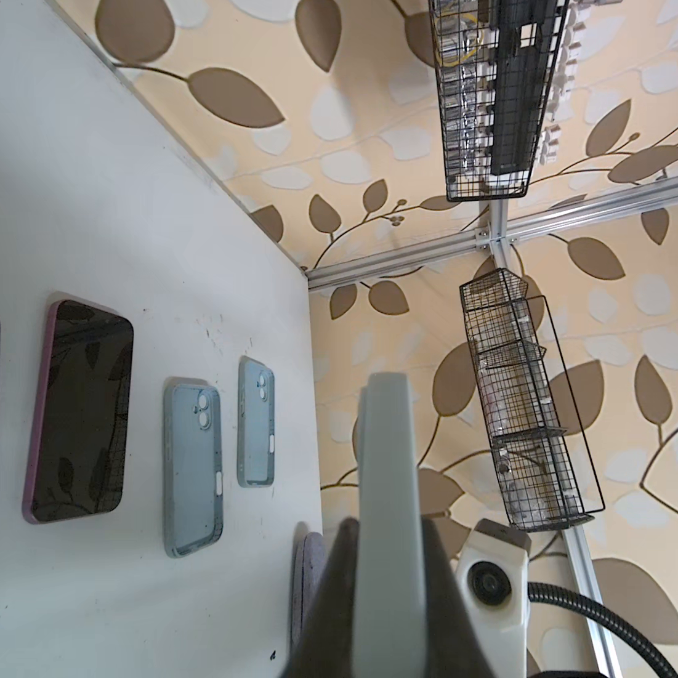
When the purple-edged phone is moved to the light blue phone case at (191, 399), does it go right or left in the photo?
Right
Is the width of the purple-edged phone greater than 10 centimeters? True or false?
False
